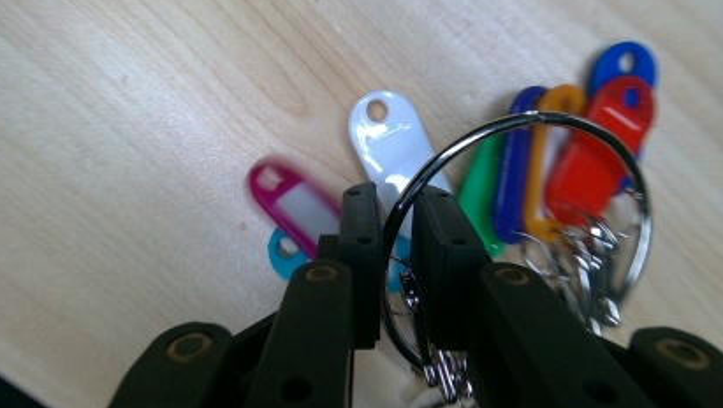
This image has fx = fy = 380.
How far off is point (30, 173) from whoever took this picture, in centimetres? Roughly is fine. 12 centimetres
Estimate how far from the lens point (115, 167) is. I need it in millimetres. 120 millimetres
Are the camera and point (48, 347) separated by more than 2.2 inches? yes
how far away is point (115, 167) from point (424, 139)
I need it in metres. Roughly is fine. 0.10 metres
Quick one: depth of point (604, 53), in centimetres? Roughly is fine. 12 centimetres
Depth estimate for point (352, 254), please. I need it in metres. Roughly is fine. 0.08 metres
